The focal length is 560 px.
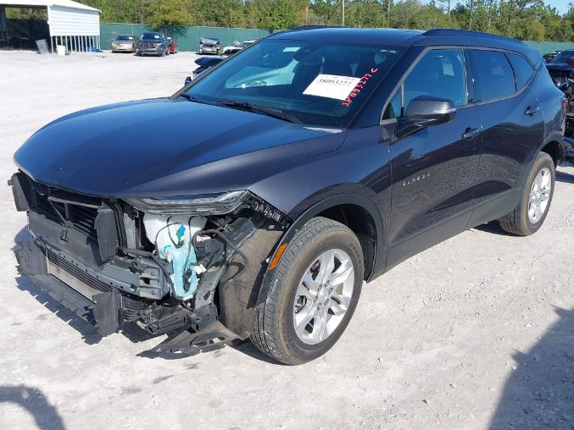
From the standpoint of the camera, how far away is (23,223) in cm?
556

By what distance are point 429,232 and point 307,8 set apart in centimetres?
8034

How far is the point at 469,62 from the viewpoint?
14.8 ft

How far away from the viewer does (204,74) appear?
15.6ft

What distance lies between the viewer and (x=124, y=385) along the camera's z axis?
3245mm

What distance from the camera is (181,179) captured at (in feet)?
9.29

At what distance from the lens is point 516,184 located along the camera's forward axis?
5205mm

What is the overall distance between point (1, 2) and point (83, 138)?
134 feet

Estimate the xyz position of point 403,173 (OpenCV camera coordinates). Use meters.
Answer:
(0.78, -0.27, 3.72)

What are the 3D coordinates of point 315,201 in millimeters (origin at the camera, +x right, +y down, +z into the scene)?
(163, -74, 3162)

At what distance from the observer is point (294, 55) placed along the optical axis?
14.3ft

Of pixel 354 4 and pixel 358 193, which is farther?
pixel 354 4

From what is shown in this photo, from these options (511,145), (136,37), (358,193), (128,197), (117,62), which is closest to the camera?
(128,197)

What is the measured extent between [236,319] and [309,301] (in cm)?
49

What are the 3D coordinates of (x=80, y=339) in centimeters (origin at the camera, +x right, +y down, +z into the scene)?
(-132, 79, 366)

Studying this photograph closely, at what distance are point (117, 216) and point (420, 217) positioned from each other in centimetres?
215

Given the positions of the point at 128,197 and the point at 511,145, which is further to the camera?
the point at 511,145

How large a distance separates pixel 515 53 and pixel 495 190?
1.42 meters

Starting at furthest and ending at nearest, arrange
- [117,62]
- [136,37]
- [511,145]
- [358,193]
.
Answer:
[136,37], [117,62], [511,145], [358,193]

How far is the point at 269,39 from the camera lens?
16.0 feet

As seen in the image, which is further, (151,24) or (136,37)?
(151,24)

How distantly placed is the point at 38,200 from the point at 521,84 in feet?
14.0

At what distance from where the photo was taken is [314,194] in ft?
10.3
